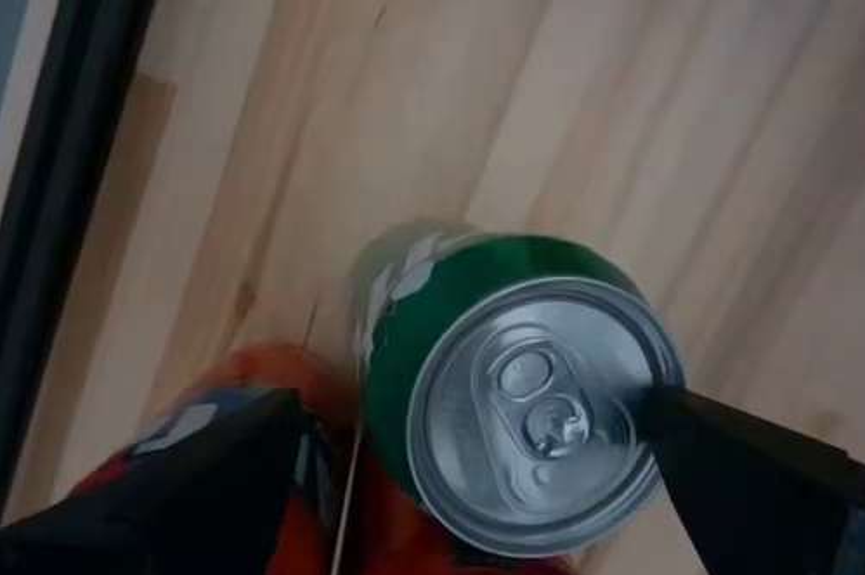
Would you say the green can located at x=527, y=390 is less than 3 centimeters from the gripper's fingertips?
yep
